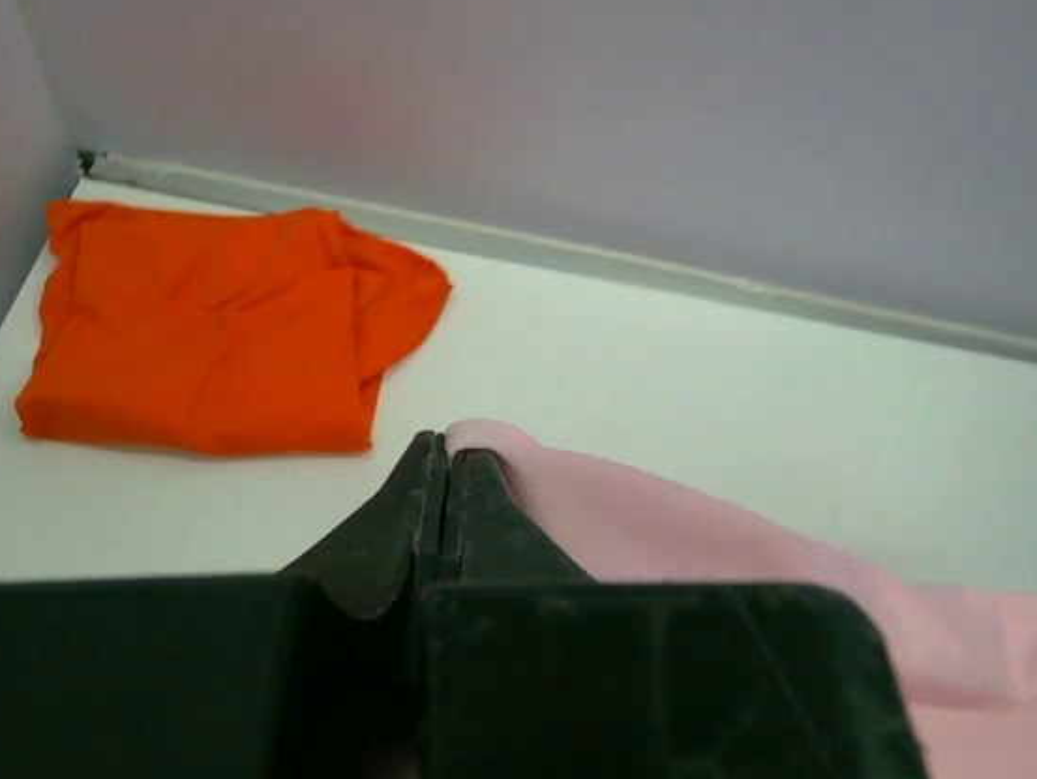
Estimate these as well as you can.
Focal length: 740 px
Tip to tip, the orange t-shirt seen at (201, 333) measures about 0.270 metres.
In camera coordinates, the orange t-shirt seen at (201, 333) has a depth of 0.517 metres.
